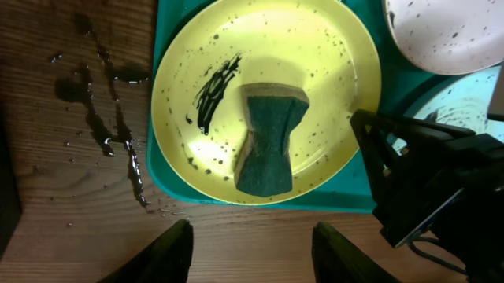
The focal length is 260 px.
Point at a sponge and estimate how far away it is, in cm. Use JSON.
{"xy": [276, 101], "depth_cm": 19.2}
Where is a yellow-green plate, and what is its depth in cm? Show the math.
Pixel: (302, 42)
Endpoints: (152, 102), (378, 102)
Size in pixels = 378 - 152 = 226 px
Real size ~ 18.8 cm
Distance = focal length * real size / size in pixels = 260 * 18.8 / 226 = 21.6 cm
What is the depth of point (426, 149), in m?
0.16
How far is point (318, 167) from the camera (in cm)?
25.7
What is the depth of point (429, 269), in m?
0.44
